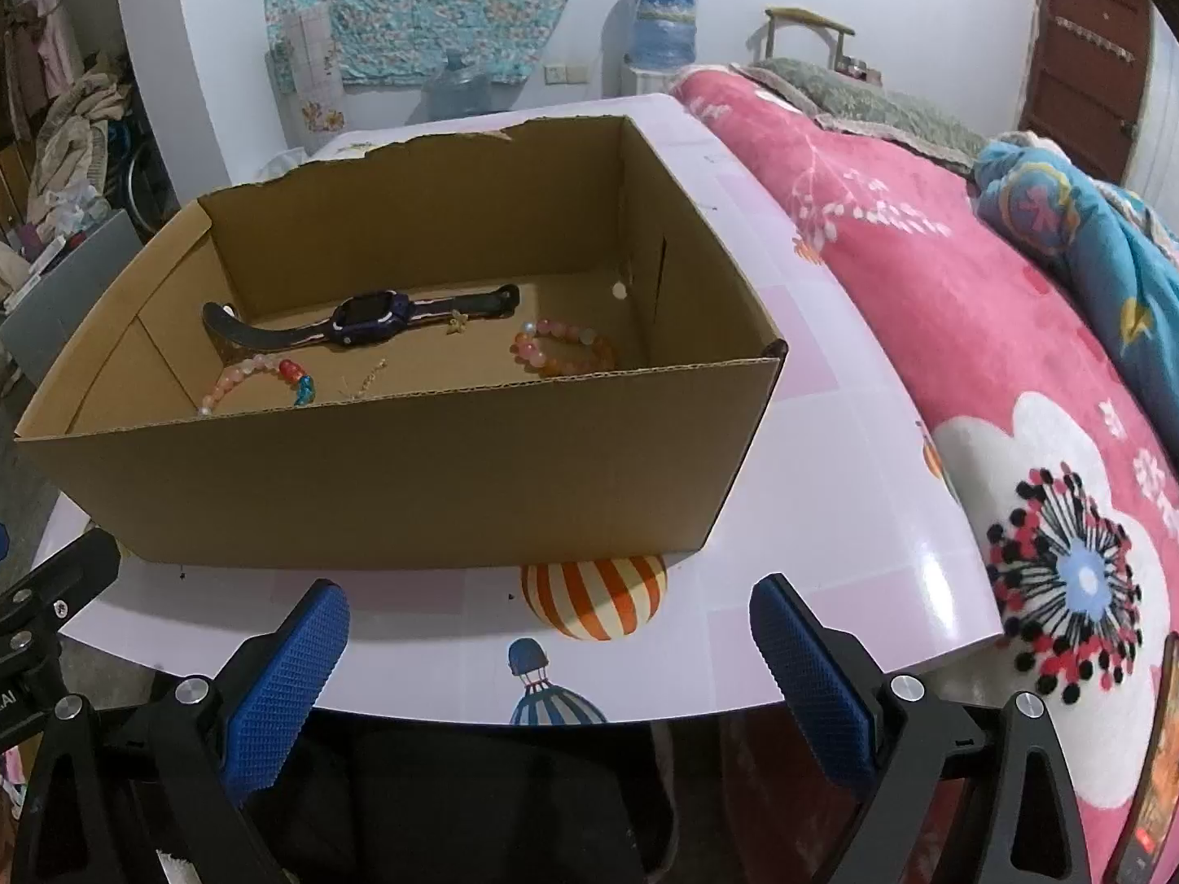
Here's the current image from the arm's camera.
How big is the striped balloon at column 608, row 597 along its longest side? Use m. Number only.

0.055

I'd like to know which is nearer the camera: the box or the striped balloon at column 608, row 597.

box

how far away is the striped balloon at column 608, row 597 from the box at column 431, row 450
Use m. Number only.

0.103

